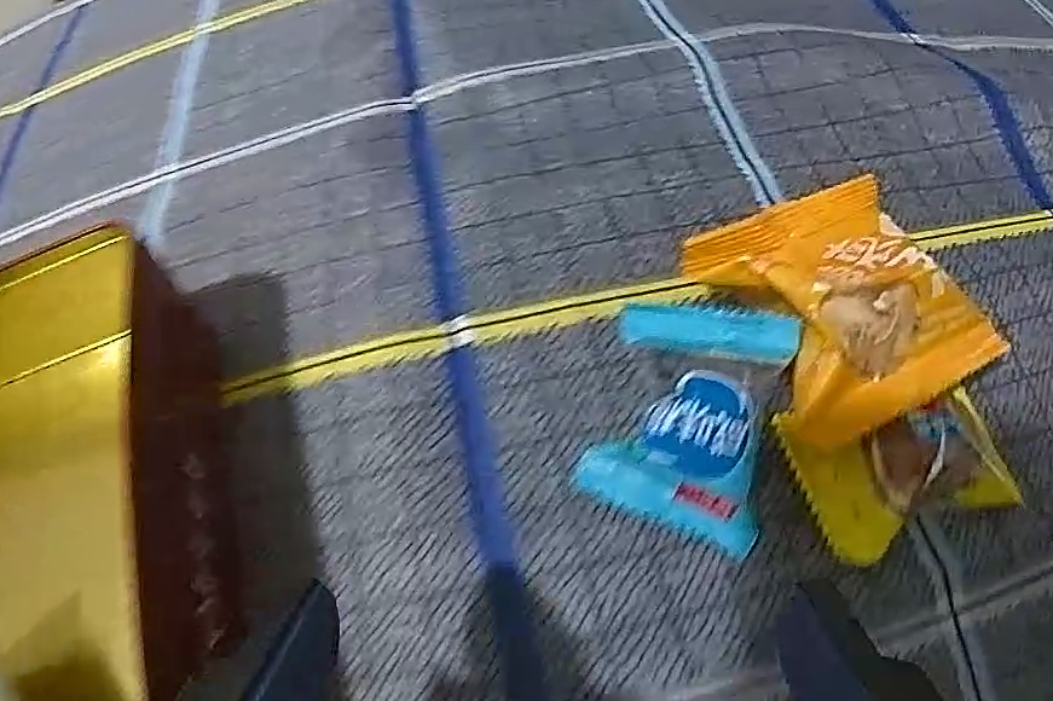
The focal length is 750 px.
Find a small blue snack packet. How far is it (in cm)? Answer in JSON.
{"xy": [686, 464], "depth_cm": 16.0}
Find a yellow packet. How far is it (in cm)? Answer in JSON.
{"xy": [895, 332], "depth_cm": 16.2}
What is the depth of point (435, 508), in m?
0.179
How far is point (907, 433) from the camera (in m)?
0.156
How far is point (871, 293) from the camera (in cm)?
16.6
